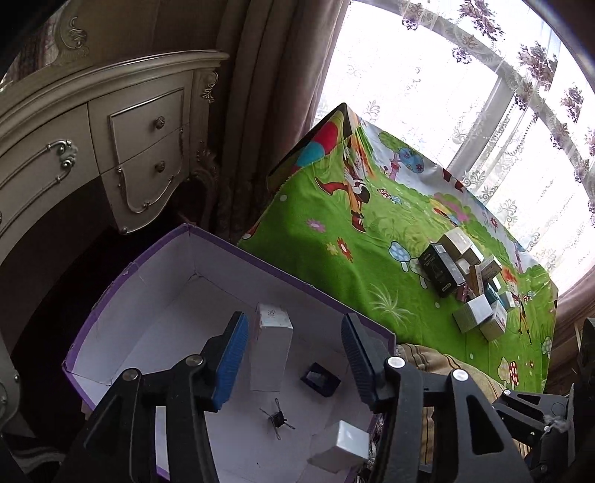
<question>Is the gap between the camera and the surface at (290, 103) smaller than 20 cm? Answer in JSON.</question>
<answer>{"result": false}</answer>
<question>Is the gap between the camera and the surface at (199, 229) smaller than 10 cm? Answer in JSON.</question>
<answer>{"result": false}</answer>
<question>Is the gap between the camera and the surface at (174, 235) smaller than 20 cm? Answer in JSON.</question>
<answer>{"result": false}</answer>
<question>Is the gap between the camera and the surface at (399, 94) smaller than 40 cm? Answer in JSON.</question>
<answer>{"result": false}</answer>
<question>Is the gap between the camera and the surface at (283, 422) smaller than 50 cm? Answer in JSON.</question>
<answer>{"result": true}</answer>
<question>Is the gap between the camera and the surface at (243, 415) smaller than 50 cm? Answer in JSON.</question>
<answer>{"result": true}</answer>
